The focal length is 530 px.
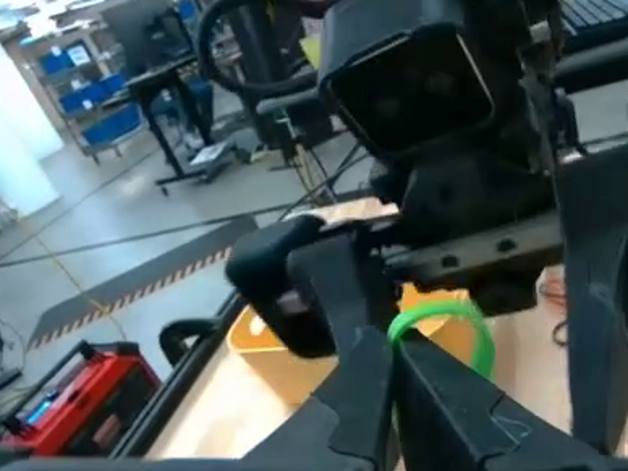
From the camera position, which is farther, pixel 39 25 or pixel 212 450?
pixel 39 25

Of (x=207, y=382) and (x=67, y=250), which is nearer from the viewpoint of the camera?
(x=207, y=382)

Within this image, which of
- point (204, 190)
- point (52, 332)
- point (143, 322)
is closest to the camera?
point (143, 322)

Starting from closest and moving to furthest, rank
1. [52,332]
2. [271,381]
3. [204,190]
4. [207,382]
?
[271,381] → [207,382] → [52,332] → [204,190]

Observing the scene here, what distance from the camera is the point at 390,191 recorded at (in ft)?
0.61

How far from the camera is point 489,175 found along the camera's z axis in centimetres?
16.6

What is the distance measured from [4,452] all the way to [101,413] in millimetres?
260

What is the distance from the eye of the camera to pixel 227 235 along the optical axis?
3.38m

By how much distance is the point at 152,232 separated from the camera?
4.03 m

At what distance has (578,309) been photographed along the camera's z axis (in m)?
0.12

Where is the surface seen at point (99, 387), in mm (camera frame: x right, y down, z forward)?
(-653, 466, 1618)

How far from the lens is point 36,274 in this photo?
4181mm

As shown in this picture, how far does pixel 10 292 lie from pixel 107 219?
1.06m

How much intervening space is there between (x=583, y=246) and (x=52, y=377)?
1.82 metres

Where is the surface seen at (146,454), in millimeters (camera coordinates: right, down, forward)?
(-157, 205, 491)

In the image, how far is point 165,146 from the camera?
468.7 centimetres

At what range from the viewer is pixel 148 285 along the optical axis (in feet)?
10.39

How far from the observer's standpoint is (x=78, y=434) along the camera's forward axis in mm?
1537

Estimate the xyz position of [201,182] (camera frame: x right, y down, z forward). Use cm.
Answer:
(-97.6, -46.3, 468.4)

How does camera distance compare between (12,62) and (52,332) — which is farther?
(12,62)

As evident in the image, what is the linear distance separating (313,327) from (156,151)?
6085 mm

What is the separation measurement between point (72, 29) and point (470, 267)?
20.034 feet

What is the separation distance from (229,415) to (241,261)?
0.34 metres
